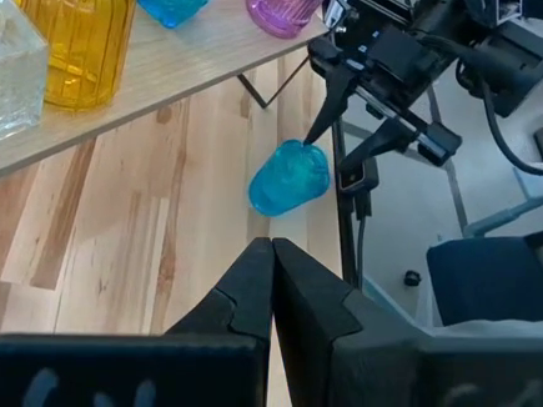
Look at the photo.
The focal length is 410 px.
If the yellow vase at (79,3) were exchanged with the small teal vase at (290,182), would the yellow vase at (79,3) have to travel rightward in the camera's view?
yes
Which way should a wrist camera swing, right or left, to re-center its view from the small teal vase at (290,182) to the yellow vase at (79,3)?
left
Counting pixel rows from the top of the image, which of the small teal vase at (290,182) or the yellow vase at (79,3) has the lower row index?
the yellow vase
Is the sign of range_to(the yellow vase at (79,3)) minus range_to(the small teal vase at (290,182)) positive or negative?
negative
